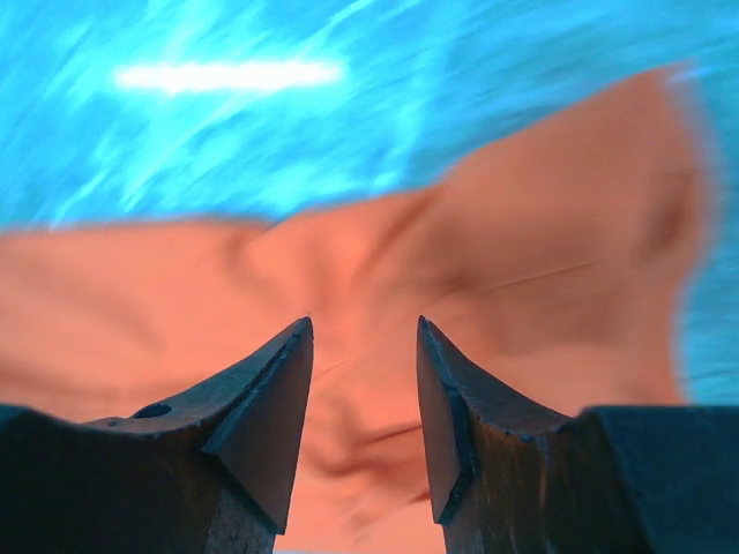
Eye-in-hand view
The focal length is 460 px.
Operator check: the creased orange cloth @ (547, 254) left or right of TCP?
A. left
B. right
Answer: B
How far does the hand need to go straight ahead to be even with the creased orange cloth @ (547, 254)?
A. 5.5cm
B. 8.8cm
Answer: A
